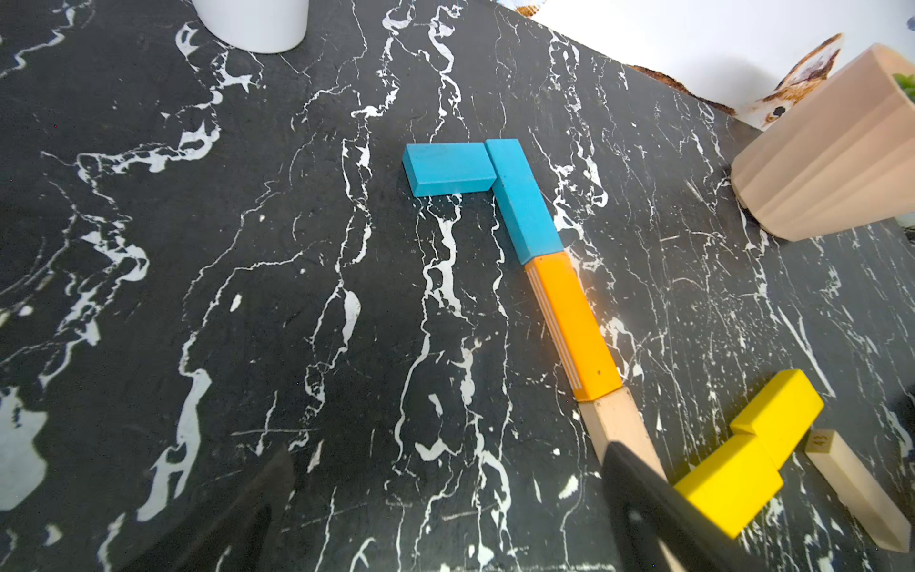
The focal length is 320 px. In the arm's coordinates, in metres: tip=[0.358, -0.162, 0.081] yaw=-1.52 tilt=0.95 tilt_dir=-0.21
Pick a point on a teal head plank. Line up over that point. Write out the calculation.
Teal head plank: pixel (446, 168)
Where the gripper would land: (397, 451)
Error right in the image ≈ 0.018 m
Error up in the image ≈ 0.157 m
Image right, in the arm's axes = (cos(yaw), sin(yaw)) = (cos(-1.52), sin(-1.52)) = (0.051, -0.999)
Image up, in the arm's axes = (-sin(yaw), cos(yaw)) = (0.999, 0.051)
Move = error right × image right + error up × image up = 0.018 × (0.051, -0.999) + 0.157 × (0.999, 0.051) = (0.158, -0.010) m
Goal = tip + move = (0.358, -0.162) + (0.158, -0.010) = (0.516, -0.172) m
Length of the move = √(0.158² + (-0.010)²) = 0.158 m
Lined up already (within 0.02 m)? 0.158 ≥ 0.02, so no
